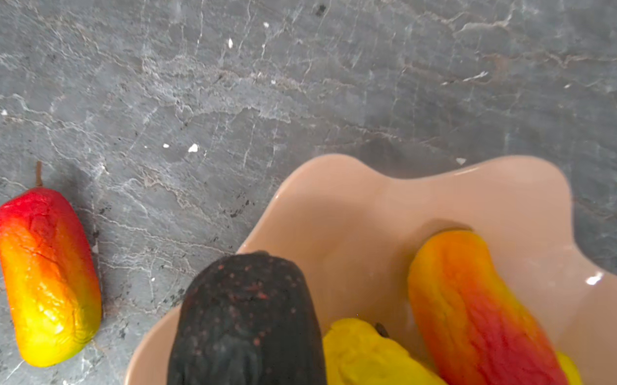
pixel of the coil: Not found.
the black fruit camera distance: 7.6cm.
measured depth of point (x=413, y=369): 13.6cm.
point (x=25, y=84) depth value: 17.3cm.
